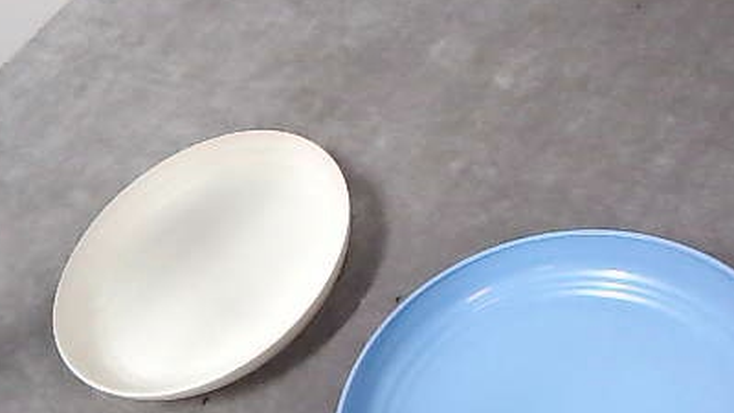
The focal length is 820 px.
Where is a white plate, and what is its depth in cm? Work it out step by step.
Pixel: (210, 261)
Edges: (88, 383), (322, 149)
Span in pixels = sqrt((322 - 88)**2 + (383 - 149)**2) = 331 px
Actual span ~ 19.6 cm
Depth = focal length * actual span / span in pixels = 820 * 19.6 / 331 = 48.6 cm
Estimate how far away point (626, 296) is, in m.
0.383
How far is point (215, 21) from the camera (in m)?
0.695
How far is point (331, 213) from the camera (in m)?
0.479
